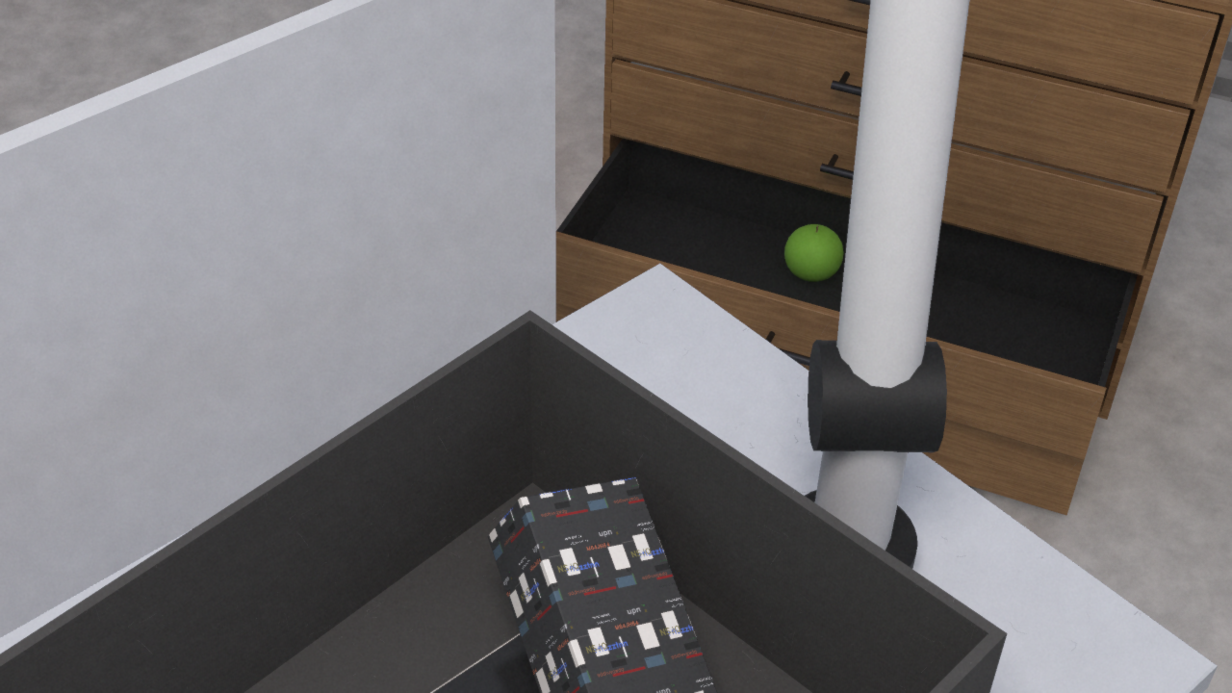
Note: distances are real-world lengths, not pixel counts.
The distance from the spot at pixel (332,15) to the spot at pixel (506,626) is 0.48m.
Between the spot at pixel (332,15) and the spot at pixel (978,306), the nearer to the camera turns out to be the spot at pixel (332,15).
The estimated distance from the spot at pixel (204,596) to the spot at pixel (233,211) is 0.38m.
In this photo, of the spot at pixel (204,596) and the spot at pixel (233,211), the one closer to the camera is the spot at pixel (204,596).
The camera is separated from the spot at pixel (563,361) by 1.16m.
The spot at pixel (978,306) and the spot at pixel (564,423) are 1.17m apart.
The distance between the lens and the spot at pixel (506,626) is 1.18m.
